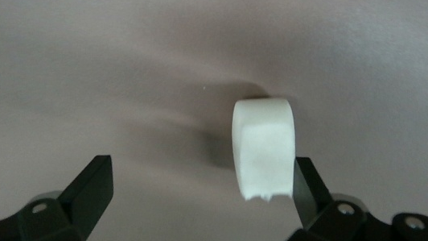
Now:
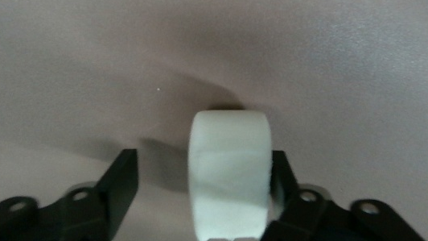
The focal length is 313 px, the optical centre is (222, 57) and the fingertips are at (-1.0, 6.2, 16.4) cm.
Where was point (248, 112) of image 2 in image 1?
[274, 100]
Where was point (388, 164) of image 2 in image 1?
[391, 139]
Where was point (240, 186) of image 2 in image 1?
[272, 156]
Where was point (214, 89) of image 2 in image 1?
[246, 83]
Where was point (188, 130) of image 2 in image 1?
[230, 115]
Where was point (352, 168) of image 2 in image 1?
[361, 143]
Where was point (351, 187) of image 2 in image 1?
[362, 159]
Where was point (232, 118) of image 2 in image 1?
[262, 105]
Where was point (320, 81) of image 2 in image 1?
[327, 73]
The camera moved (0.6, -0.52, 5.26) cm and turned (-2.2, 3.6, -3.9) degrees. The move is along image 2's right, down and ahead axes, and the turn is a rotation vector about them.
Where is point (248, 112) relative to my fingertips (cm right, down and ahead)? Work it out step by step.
In image 1: (274, 100)
Lens distortion: small
Without the rotation = (274, 100) rotated by (2.2, -3.6, 3.9) degrees = (251, 90)
Shift in y = 90 − 112 = -22 px
Pixels from centre = 90 − 57 = 33 px
Depth = (focal length × move down − pixels from centre × move ahead) / shift = (313 × (-0.52) − 33 × 5.26) / (-22) = (-162.76 − 173.58) / (-22) = -336.34 / (-22) = 15.3 cm
Right of the camera = (x − centre x) × depth / focal length = (248 − 222) × 15.3 / 313 = 1.3 cm
Down from the camera = (y − centre y) × depth / focal length = (112 − 57) × 15.3 / 313 = 2.7 cm
From the fingertips = (right, down, depth) − fingertips = (1.3, 2.7, 15.3) − (-1.0, 6.2, 16.4) = (2.3, -3.5, -1.1) cm
Between the fingers? no
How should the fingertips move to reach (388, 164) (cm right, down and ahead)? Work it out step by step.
In image 1: (391, 139)
Lens distortion: small
Without the rotation = (391, 139) rotated by (2.2, -3.6, 3.9) degrees = (360, 134)
Shift in y = 134 − 164 = -30 px
Pixels from centre = 134 − 57 = 77 px
Depth = (focal length × move down − pixels from centre × move ahead) / shift = (313 × (-0.52) − 77 × 5.26) / (-30) = (-162.76 − 405.02) / (-30) = -567.78 / (-30) = 18.9 cm
Right of the camera ≈ 10.2 cm
Down from the camera ≈ 6.5 cm
From the fingertips = (right, down, depth) − fingertips = (10.2, 6.5, 18.9) − (-1.0, 6.2, 16.4) = (11.2, 0.3, 2.5) cm
Between the fingers? no
